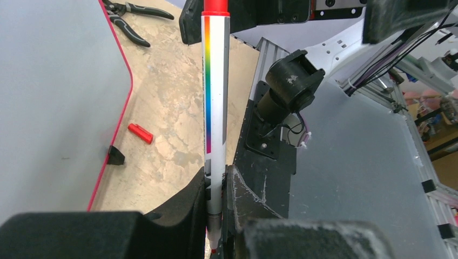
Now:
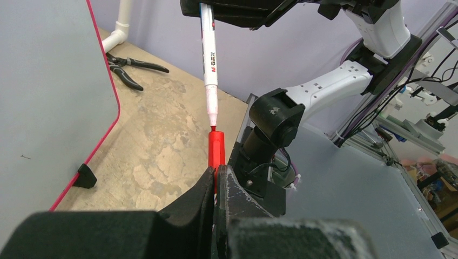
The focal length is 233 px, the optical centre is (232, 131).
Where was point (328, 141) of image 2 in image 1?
[339, 90]
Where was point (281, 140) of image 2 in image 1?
[297, 107]
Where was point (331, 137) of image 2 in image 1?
[343, 85]
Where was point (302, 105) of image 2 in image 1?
[322, 71]
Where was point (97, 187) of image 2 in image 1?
[126, 163]
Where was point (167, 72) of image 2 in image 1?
[172, 18]
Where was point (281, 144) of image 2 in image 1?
[297, 110]
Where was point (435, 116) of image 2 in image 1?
[454, 54]
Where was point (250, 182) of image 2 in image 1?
[264, 145]
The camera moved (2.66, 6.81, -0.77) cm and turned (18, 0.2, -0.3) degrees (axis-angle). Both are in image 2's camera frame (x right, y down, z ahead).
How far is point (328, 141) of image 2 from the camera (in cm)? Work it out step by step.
Same point in image 1: (339, 90)
Lens distortion: small
Corrected for the turn = (339, 90) rotated by (-18, -0.2, 0.3) degrees = (337, 164)
Parallax in y = 164 - 141 = 23 px
Pixels from centre = 164 - 131 = 33 px
Depth = (focal length × move down - pixels from centre × move ahead) / parallax = (233 × 6.81 - 33 × (-0.77)) / 23 = (1586.73 - (-25.41)) / 23 = 1612.14 / 23 = 70.1 cm
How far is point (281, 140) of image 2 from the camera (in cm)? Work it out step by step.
Same point in image 1: (297, 107)
Lens distortion: small
Corrected for the turn = (297, 107) rotated by (-18, -0.2, 0.3) degrees = (297, 181)
Parallax in y = 181 - 140 = 41 px
Pixels from centre = 181 - 131 = 50 px
Depth = (focal length × move down - pixels from centre × move ahead) / parallax = (233 × 6.81 - 50 × (-0.77)) / 41 = (1586.73 - (-38.5)) / 41 = 1625.23 / 41 = 39.6 cm
